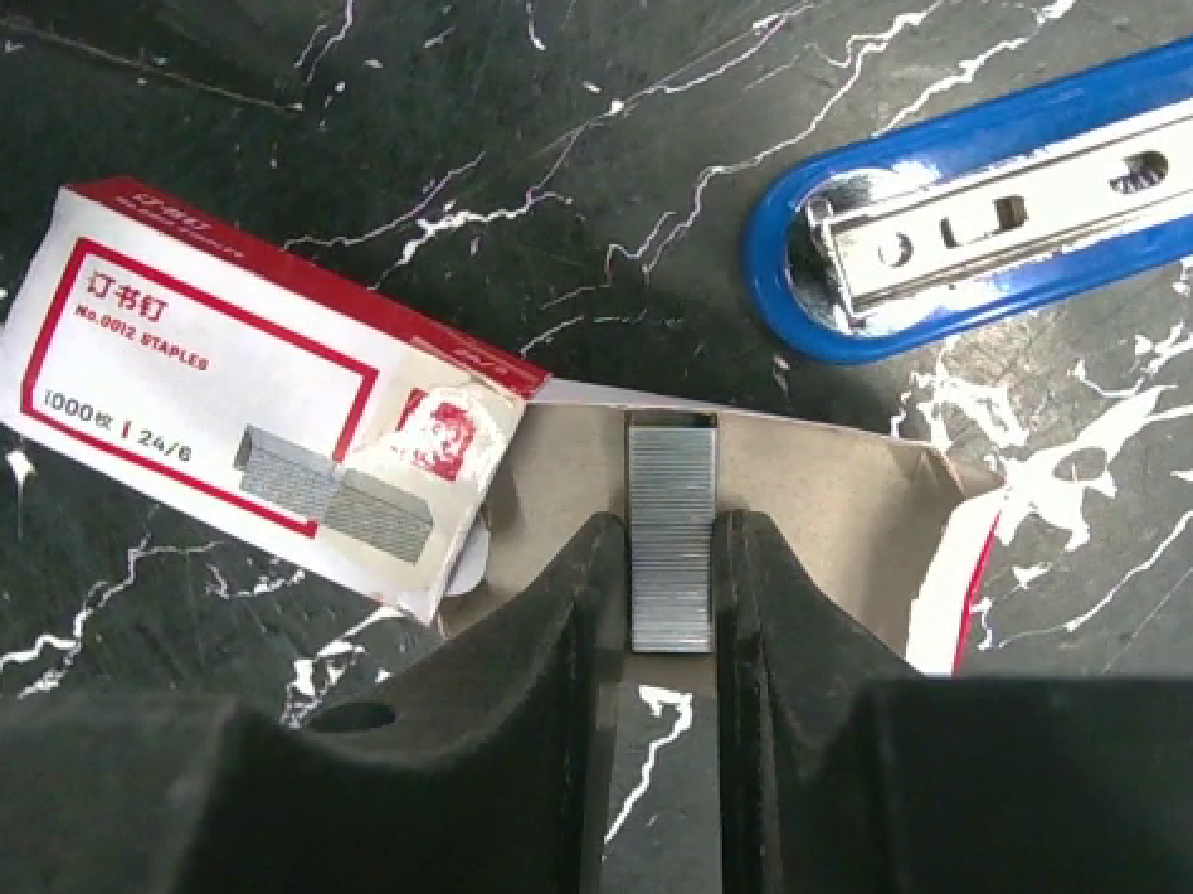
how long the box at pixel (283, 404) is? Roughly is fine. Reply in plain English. Approximately 67mm.
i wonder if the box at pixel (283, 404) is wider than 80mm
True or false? False.
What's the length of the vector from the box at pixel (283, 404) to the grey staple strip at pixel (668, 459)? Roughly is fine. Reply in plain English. Best guess: 53mm.
